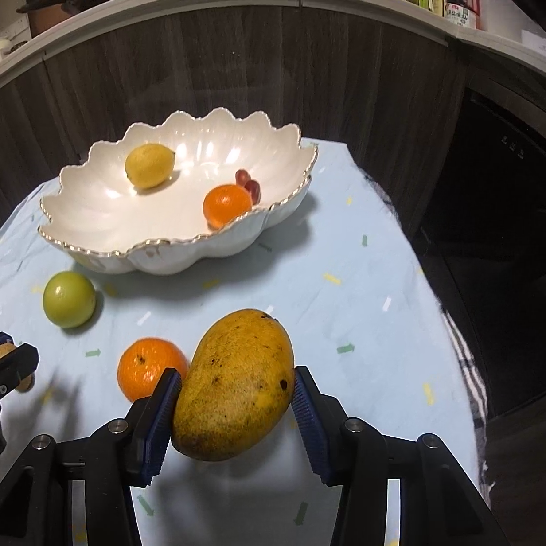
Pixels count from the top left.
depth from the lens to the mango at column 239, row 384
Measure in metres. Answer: 0.097m
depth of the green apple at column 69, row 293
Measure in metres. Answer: 0.185m
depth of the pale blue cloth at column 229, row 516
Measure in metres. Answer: 0.124m
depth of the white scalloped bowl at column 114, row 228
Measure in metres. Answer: 0.269m
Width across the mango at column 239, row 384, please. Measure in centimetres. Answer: 4.2cm
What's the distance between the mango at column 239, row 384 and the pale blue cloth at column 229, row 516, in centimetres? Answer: 9.9cm
